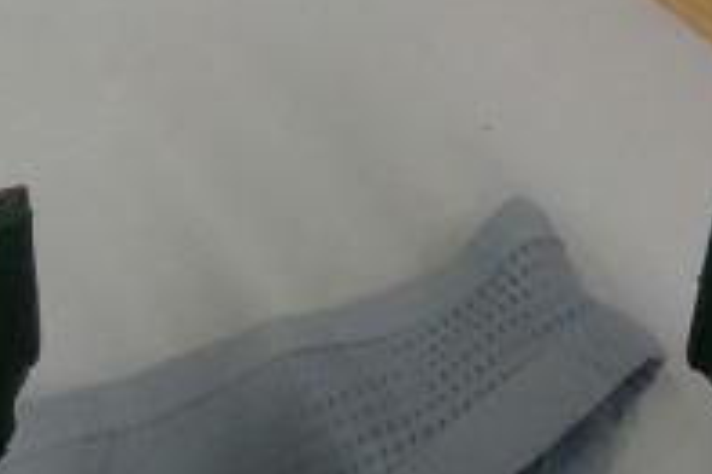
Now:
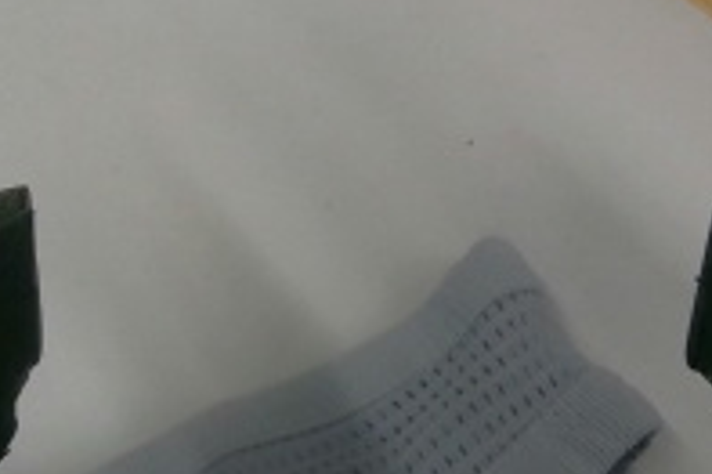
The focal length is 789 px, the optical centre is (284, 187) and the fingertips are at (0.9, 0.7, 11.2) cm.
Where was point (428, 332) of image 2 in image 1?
[462, 272]
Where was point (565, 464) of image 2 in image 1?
[578, 377]
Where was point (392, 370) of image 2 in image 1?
[428, 302]
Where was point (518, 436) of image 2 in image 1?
[540, 352]
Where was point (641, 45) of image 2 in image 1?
[639, 54]
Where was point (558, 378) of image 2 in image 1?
[574, 310]
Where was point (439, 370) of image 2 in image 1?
[471, 302]
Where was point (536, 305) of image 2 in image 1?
[556, 252]
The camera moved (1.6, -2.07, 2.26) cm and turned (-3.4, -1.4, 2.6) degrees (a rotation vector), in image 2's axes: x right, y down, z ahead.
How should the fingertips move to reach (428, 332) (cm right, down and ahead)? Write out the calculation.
Same point in image 1: (462, 272)
Lens distortion: small
Without the rotation = (462, 272) rotated by (3.4, 1.4, -2.6) degrees = (484, 217)
Parallax in y = 217 − 332 = -115 px
Pixels from centre = 217 − 187 = 30 px
Depth = (focal length × move down − pixels from centre × move ahead) / parallax = (789 × (-2.07) − 30 × 2.26) / (-115) = (-1633.23 − 67.8) / (-115) = -1701.03 / (-115) = 14.8 cm
Right of the camera = (x − centre x) × depth / focal length = (428 − 284) × 14.8 / 789 = 2.7 cm
Down from the camera = (y − centre y) × depth / focal length = (332 − 187) × 14.8 / 789 = 2.7 cm
Offset = (right, down, depth) − fingertips = (2.7, 2.7, 14.8) − (0.9, 0.7, 11.2) = (1.8, 2.0, 3.6) cm
Would the fingertips close on that exact spot? no
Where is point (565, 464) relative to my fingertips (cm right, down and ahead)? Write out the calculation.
Same point in image 1: (578, 377)
Lens distortion: small
Without the rotation = (578, 377) rotated by (3.4, 1.4, -2.6) degrees = (604, 316)
Parallax in y = 316 − 464 = -148 px
Pixels from centre = 316 − 187 = 129 px
Depth = (focal length × move down − pixels from centre × move ahead) / parallax = (789 × (-2.07) − 129 × 2.26) / (-148) = (-1633.23 − 291.54) / (-148) = -1924.77 / (-148) = 13.0 cm
Right of the camera = (x − centre x) × depth / focal length = (565 − 284) × 13.0 / 789 = 4.6 cm
Down from the camera = (y − centre y) × depth / focal length = (464 − 187) × 13.0 / 789 = 4.6 cm
Offset = (right, down, depth) − fingertips = (4.6, 4.6, 13.0) − (0.9, 0.7, 11.2) = (3.7, 3.9, 1.8) cm
Would the fingertips close on that exact spot? no
